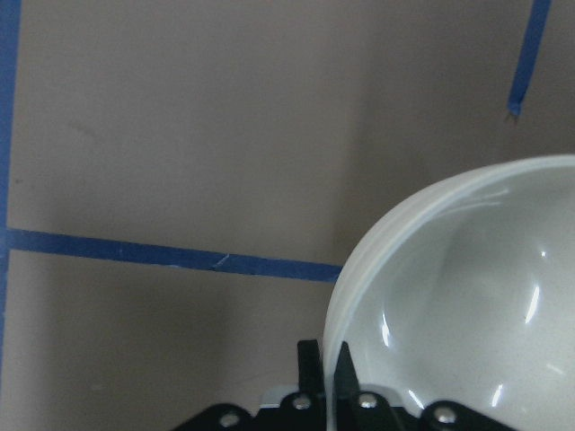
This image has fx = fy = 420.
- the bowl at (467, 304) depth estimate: 8.8 inches
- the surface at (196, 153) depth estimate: 7.8 inches
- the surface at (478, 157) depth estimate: 8.6 inches
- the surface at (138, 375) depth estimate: 8.5 inches
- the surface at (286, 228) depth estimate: 8.3 inches
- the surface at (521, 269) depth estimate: 8.6 inches
